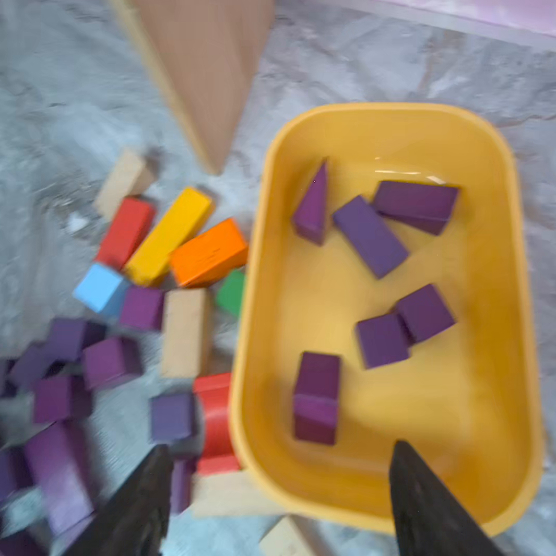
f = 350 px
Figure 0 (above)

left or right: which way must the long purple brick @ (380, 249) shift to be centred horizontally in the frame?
left
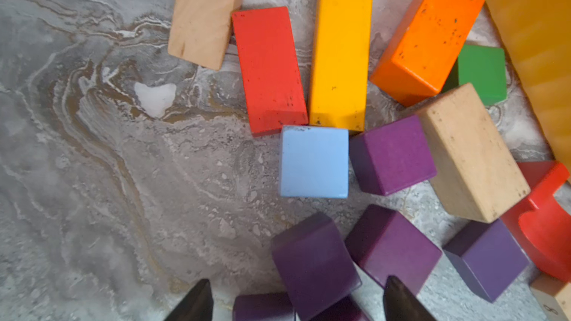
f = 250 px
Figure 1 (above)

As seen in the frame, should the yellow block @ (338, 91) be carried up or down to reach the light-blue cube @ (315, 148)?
down
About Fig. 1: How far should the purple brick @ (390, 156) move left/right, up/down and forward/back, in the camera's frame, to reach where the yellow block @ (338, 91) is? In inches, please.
left: 0.9; up: 1.2; forward: 0.6
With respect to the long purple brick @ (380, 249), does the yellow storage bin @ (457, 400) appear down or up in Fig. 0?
down
